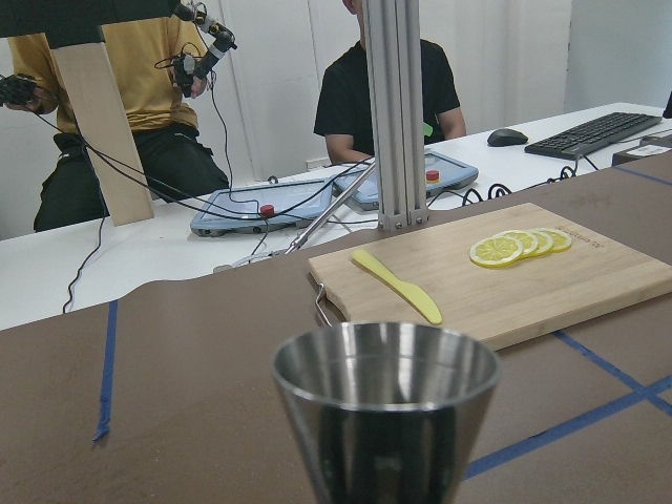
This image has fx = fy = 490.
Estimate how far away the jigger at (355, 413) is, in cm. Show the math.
Actual span: about 7.0 cm
Opposite edges: (287, 413), (484, 413)
Apparent span = 484 - 287 = 197 px
Distance = focal length * actual span / apparent span = 490 * 7.0 / 197 = 17.4 cm
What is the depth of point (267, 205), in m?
1.008
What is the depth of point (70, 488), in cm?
35.6
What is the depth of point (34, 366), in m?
0.500
